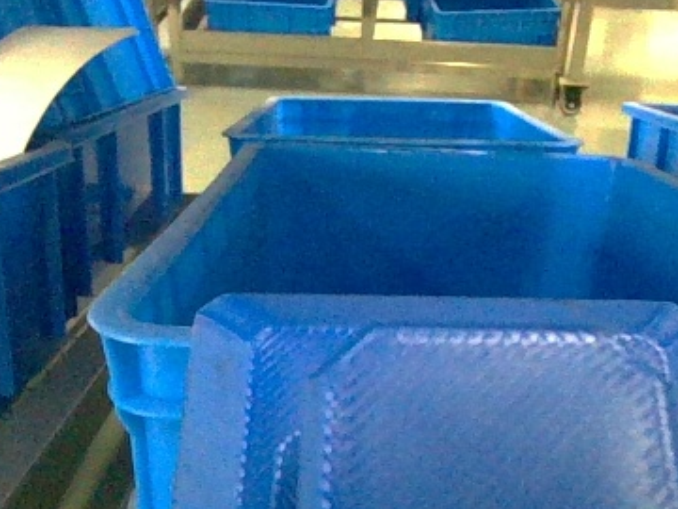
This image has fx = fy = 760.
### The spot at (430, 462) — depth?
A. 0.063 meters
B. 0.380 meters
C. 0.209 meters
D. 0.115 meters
A. 0.063 meters

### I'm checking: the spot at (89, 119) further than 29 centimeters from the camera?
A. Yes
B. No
A. Yes

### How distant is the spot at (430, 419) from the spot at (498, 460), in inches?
0.3 inches

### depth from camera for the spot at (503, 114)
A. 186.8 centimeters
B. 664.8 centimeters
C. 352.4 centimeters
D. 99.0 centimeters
D. 99.0 centimeters

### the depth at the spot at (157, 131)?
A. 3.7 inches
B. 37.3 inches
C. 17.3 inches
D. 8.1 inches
B. 37.3 inches

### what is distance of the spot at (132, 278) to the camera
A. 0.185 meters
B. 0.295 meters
B. 0.295 meters

